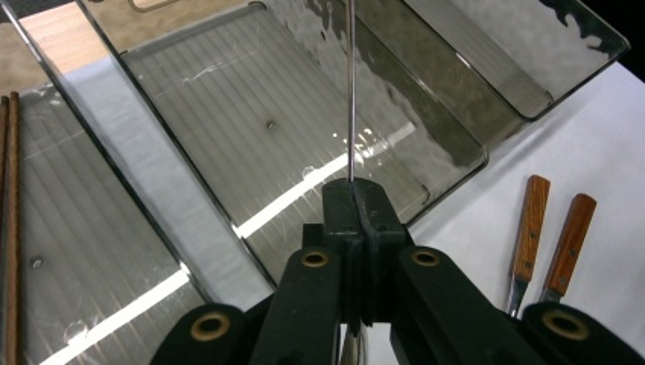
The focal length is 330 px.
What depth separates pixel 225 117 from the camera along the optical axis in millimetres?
272

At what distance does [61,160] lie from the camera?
23.8 cm

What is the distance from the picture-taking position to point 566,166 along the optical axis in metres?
0.31

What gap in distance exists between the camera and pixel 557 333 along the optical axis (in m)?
0.05

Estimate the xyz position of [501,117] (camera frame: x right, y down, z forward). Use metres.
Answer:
(0.126, -0.046, 0.231)

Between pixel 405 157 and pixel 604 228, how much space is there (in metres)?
0.19

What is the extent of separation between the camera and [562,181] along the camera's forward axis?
0.30 meters

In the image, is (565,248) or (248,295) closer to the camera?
(248,295)

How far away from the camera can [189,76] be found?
0.927 feet

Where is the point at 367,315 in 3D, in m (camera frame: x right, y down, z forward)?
(0.011, 0.033, 0.082)

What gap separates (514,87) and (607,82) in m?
0.12

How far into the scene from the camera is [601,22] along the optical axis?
0.28 metres

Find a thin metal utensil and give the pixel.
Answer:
(350,84)

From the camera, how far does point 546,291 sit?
25.3 centimetres

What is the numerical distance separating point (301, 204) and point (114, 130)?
0.15m

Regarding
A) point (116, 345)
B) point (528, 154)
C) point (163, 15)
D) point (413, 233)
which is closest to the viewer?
point (116, 345)

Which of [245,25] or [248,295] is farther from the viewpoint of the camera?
[245,25]

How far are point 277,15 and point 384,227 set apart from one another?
0.30 metres
